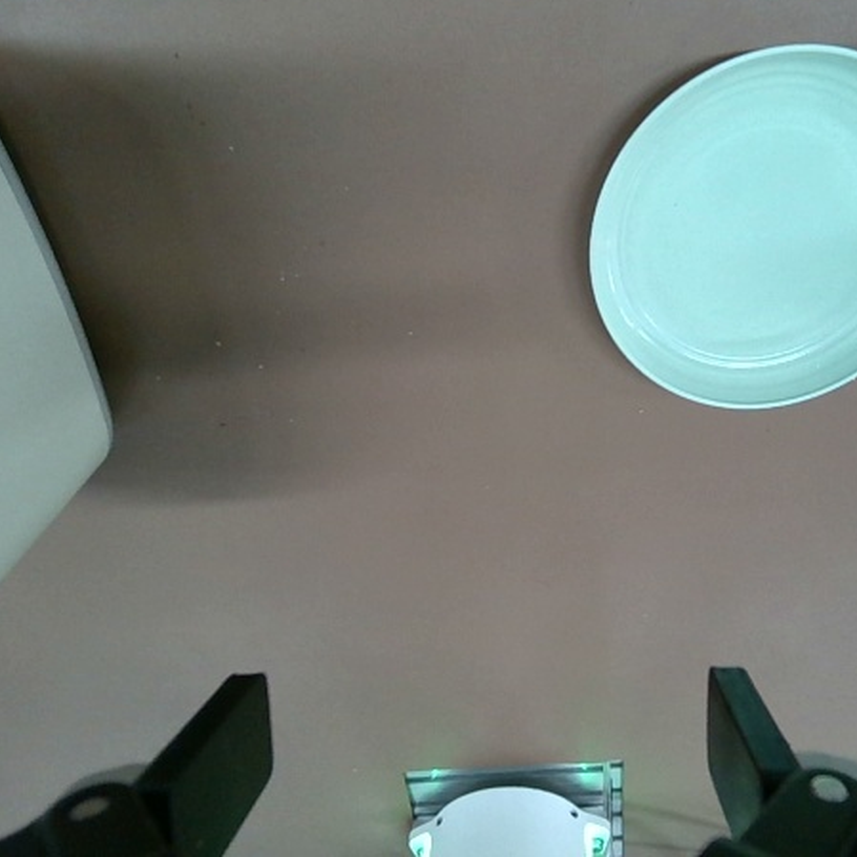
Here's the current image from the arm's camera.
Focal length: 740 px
distance from fingertips to the pale green plate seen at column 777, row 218? Answer in a sentence. The Euclidean distance from the gripper fingertips to the pale green plate is 32.1 centimeters.
